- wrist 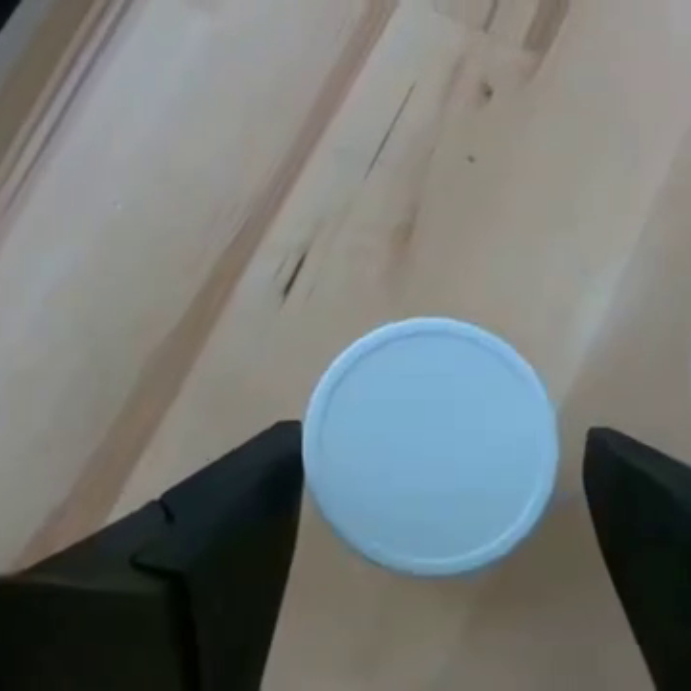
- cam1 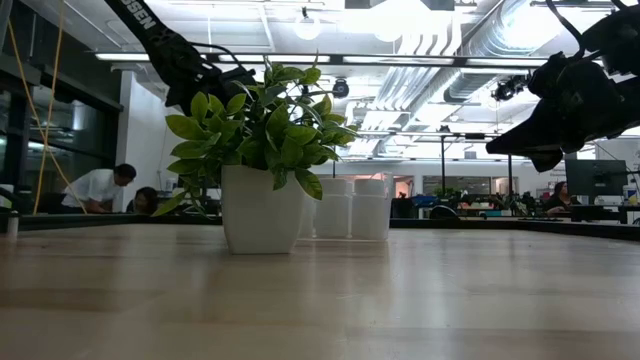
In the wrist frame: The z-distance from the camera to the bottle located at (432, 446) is 8.2 centimeters.
